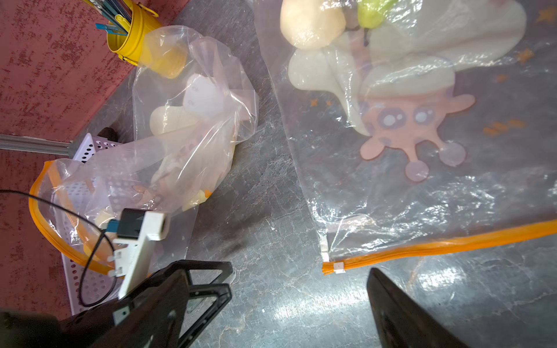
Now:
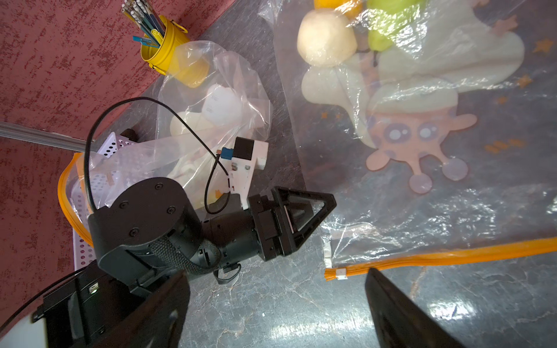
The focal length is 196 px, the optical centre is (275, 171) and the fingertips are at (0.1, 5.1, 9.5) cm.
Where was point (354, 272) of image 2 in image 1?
[352, 265]
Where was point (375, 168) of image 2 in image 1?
[370, 157]
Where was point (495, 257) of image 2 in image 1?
[493, 243]
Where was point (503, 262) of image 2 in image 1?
[501, 247]
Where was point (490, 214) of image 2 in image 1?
[489, 200]
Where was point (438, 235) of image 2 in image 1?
[436, 225]
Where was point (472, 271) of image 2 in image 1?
[470, 257]
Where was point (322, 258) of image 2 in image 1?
[319, 252]
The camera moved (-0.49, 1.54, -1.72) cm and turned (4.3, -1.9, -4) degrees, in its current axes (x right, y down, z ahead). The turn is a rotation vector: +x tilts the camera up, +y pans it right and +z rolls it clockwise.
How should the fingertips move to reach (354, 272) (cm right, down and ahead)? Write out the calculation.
Same point in image 1: (352, 265)
Lens distortion: small
Without the rotation = (352, 265) rotated by (-4.3, 1.9, 4) degrees = (355, 291)
Disparity in y = 291 - 272 = 19 px
Pixels from centre = 291 - 171 = 120 px
Depth = (focal length * move down - pixels from centre * move ahead) / disparity = (196 * 1.54 - 120 * (-1.72)) / 19 = (301.84 - (-206.4)) / 19 = 508.24 / 19 = 26.7 cm
Right of the camera ~ 10.8 cm
Down from the camera ~ 12.9 cm
From the fingertips = (right, down, depth) - fingertips = (10.8, 12.9, 26.7) - (0.1, 5.1, 9.5) = (10.7, 7.8, 17.2) cm
Between the fingers? no
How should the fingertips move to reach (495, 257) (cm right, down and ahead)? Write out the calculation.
Same point in image 1: (493, 243)
Lens distortion: small
Without the rotation = (493, 243) rotated by (-4.3, 1.9, 4) degrees = (510, 280)
Disparity in y = 280 - 257 = 23 px
Pixels from centre = 280 - 171 = 109 px
Depth = (focal length * move down - pixels from centre * move ahead) / disparity = (196 * 1.54 - 109 * (-1.72)) / 23 = (301.84 - (-187.48)) / 23 = 489.32 / 23 = 21.3 cm
Right of the camera ~ 24.1 cm
Down from the camera ~ 8.8 cm
From the fingertips = (right, down, depth) - fingertips = (24.1, 8.8, 21.3) - (0.1, 5.1, 9.5) = (24.0, 3.7, 11.8) cm
Between the fingers? no
